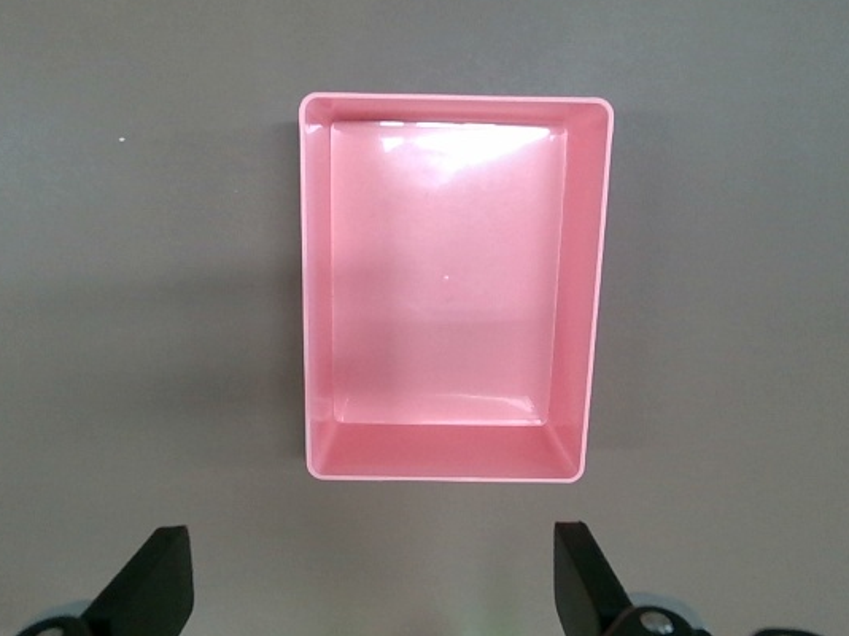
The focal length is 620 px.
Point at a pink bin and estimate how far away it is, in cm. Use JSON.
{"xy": [453, 207], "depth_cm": 58.0}
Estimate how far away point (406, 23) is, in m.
0.54
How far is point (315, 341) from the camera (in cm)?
54.2
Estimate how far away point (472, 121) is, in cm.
55.9
